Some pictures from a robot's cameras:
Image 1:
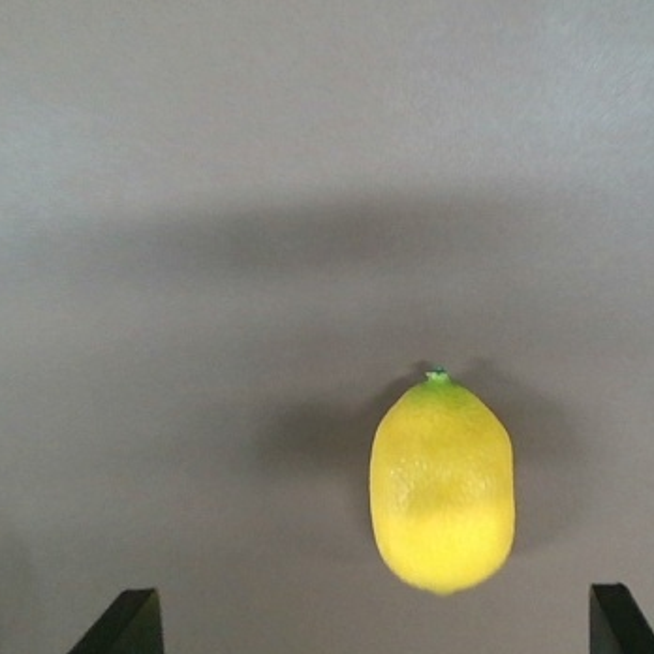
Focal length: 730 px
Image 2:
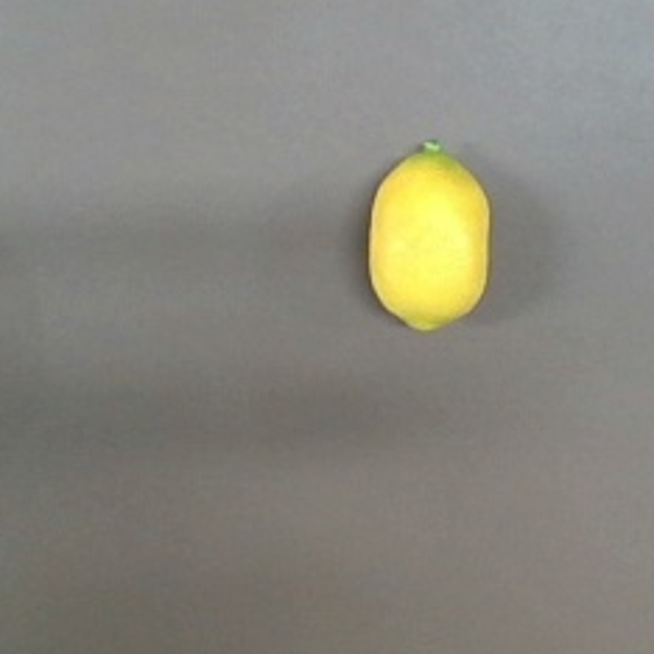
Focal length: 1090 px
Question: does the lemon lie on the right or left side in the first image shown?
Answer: right

